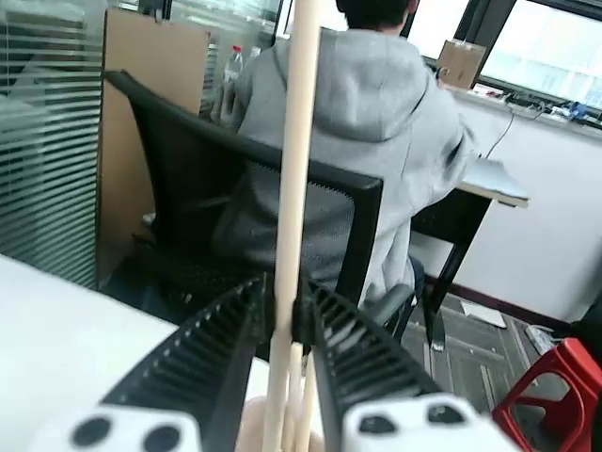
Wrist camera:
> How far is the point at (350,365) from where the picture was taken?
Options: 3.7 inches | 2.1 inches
3.7 inches
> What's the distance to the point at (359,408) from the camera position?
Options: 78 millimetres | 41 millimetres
78 millimetres
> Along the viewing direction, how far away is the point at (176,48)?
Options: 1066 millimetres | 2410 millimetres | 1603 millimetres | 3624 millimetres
1066 millimetres
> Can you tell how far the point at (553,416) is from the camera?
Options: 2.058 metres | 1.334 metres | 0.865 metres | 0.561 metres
1.334 metres
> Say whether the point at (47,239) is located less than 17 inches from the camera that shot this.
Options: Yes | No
No
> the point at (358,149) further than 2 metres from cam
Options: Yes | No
No
